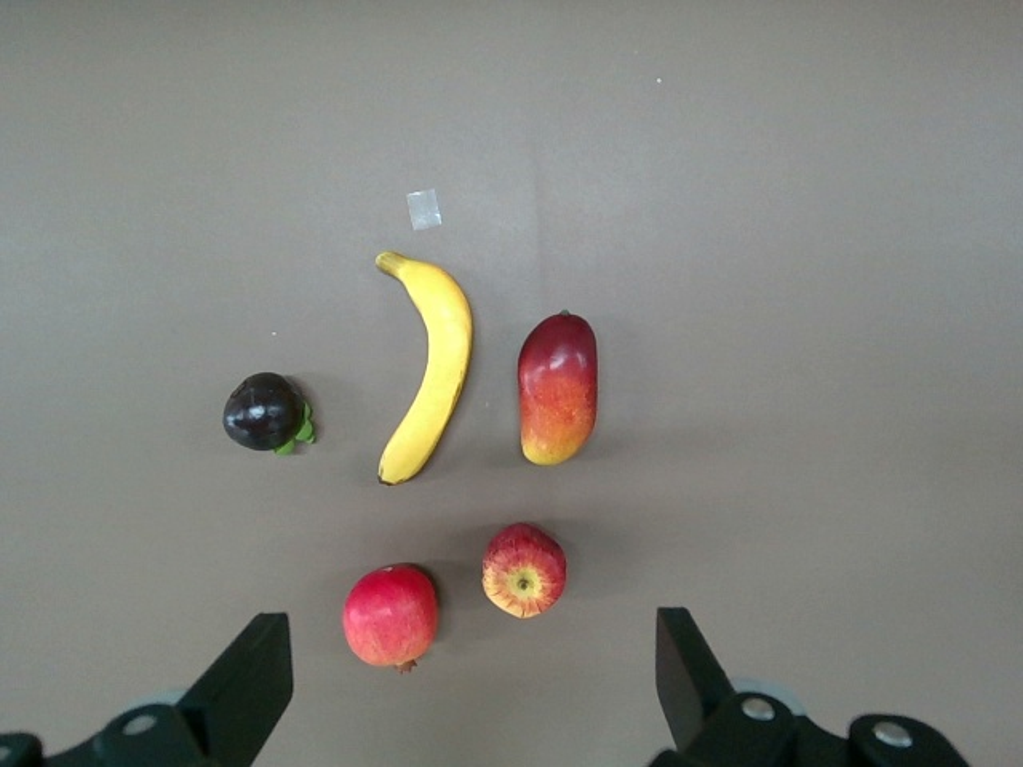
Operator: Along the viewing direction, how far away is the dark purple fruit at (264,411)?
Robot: 47.7 cm
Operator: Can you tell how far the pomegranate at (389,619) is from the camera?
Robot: 48.3 cm
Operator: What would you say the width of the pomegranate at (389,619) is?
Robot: 7.5 cm
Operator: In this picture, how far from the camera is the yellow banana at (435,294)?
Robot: 48.7 cm
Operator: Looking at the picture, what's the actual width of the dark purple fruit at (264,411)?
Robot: 5.7 cm
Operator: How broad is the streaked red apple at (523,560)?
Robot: 6.9 cm
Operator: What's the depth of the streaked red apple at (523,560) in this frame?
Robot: 48.3 cm
